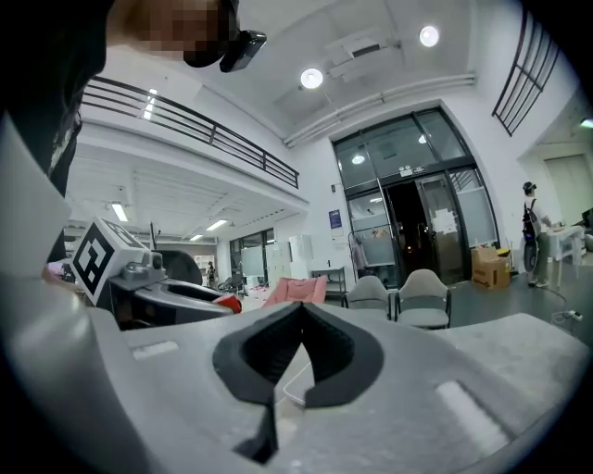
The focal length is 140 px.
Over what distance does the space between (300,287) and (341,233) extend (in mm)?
2279

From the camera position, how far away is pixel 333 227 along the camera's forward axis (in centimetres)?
368.3

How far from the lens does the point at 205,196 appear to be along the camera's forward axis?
2878mm

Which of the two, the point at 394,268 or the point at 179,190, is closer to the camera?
the point at 179,190

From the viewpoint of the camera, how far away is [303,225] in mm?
4217

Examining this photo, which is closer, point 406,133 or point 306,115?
point 406,133

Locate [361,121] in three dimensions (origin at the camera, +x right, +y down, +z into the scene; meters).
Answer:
(1.889, -3.344, 3.436)

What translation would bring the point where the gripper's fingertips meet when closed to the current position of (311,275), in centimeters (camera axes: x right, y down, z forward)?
(33.0, 116.3, 360.6)

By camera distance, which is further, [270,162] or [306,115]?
[306,115]

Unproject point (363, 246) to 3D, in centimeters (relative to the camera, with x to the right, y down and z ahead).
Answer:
(162.7, 40.3, 338.5)

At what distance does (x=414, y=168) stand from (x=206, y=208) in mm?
5594

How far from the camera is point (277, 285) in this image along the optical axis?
1.71 meters

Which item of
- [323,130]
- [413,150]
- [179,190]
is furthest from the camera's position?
[323,130]

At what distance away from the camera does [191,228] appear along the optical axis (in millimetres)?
4547

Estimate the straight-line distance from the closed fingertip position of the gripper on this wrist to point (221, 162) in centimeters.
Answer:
256.3

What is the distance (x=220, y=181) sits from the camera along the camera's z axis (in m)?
2.06

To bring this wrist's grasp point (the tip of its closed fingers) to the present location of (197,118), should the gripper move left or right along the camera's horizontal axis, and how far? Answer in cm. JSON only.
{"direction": "left", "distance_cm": 195.0}

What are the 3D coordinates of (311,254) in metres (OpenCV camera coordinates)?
(0.338, 0.662, 3.952)

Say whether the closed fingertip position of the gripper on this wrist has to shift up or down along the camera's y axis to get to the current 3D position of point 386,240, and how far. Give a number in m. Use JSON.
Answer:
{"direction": "down", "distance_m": 0.177}

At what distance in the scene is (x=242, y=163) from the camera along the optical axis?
2.33m

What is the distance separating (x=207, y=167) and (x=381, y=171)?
13.404 ft

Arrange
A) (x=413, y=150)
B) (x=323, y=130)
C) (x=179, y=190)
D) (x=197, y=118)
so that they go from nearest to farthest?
(x=197, y=118)
(x=179, y=190)
(x=413, y=150)
(x=323, y=130)

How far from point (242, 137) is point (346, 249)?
3.66 m

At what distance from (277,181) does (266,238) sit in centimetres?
290.4

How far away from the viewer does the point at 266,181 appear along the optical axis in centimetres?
281.8

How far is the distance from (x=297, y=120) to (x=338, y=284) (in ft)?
19.10

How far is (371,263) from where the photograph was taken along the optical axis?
3299 mm
